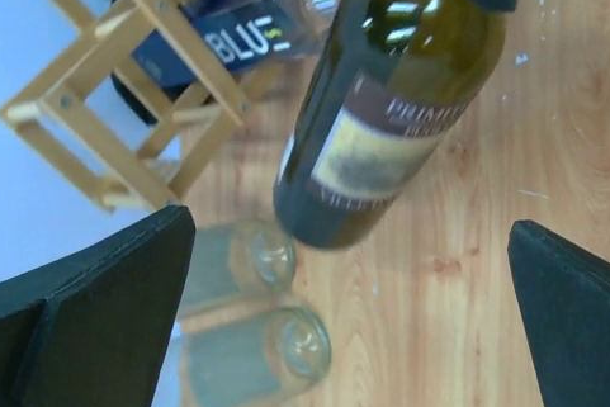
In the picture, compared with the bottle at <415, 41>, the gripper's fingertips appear lower.
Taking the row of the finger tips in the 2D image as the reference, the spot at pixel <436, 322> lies below it.
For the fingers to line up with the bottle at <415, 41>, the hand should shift 23 mm to the right.
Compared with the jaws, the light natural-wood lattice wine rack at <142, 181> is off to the left.
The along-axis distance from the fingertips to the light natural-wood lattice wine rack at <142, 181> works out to 158 mm.
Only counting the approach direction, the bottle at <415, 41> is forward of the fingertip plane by 89 mm.
